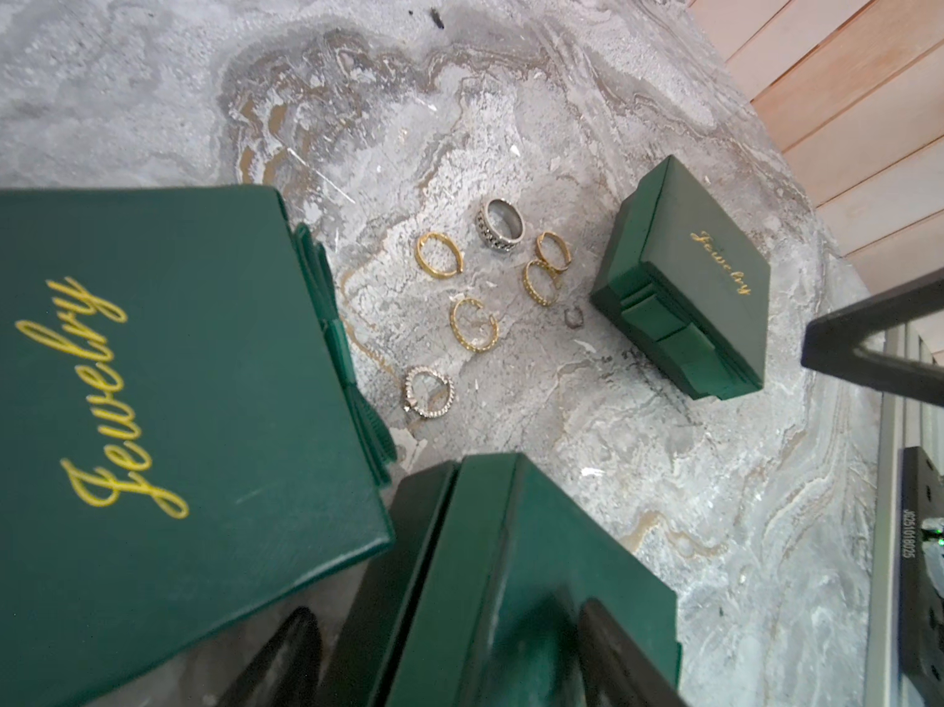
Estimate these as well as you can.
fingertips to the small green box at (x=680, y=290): 0.153 m
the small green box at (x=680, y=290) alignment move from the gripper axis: 0.097 m to the right, then 0.042 m up
